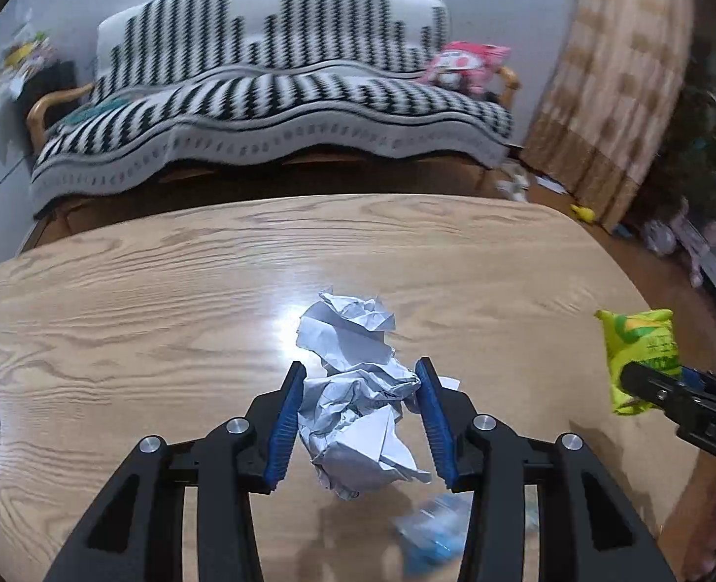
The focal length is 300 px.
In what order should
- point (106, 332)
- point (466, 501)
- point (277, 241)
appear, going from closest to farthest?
point (466, 501), point (106, 332), point (277, 241)

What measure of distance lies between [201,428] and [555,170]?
2.312m

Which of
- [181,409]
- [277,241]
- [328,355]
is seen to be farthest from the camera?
[277,241]

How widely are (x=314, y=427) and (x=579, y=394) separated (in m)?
0.265

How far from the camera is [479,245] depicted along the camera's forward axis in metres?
0.347

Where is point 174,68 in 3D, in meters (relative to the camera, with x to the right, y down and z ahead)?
(-0.715, -0.868, 0.771)

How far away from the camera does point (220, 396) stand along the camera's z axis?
0.195 m

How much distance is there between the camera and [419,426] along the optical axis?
0.199 meters

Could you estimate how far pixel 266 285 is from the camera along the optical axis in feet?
0.881

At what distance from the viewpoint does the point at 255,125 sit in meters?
0.654

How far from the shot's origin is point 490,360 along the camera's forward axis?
0.241 meters

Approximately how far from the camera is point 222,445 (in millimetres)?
65

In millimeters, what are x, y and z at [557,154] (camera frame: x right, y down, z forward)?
(1372, -943, 1594)

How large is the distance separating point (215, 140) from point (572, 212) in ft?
6.143

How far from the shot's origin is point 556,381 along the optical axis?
231mm

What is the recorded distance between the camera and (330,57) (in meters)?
0.951

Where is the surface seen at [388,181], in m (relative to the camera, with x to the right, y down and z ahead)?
(0.107, -0.384, 1.013)

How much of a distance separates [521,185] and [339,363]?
1827 mm

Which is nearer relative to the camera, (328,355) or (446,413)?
(446,413)

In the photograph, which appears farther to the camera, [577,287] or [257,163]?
[257,163]

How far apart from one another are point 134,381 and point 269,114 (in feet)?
2.305

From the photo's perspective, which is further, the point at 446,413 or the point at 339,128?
the point at 339,128

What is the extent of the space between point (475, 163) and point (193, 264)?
3.143 ft
